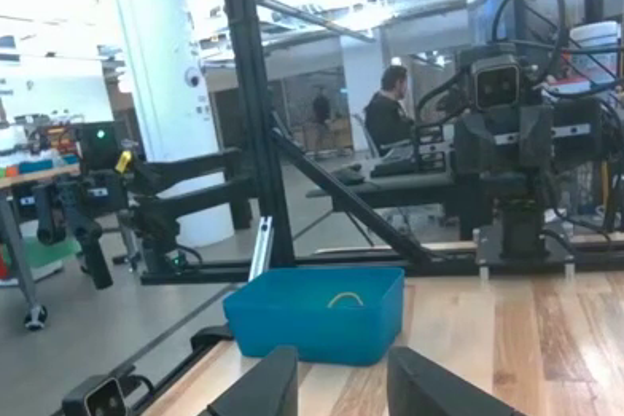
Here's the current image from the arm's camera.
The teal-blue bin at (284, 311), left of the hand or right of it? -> Left.
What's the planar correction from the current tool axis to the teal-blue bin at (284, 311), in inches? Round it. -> Left: 1 inch, down: 7 inches.
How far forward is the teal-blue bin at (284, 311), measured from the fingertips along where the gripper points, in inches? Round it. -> Around 15 inches.
